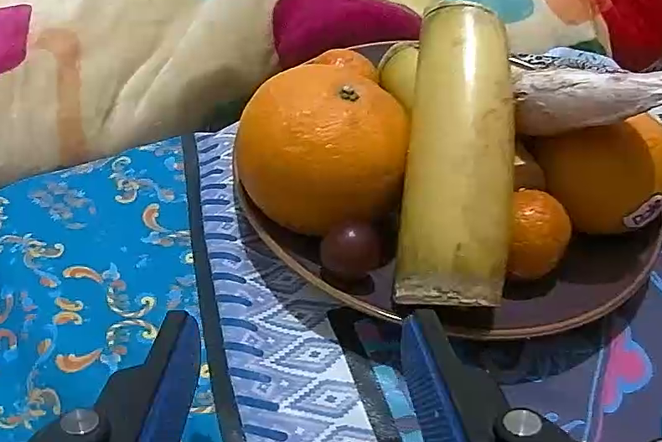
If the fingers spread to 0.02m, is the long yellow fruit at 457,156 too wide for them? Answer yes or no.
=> Yes
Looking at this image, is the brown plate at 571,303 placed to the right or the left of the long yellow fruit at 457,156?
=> Right
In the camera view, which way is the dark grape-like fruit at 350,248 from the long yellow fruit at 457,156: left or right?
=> Left
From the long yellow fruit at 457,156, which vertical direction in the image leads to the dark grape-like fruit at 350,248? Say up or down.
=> Down
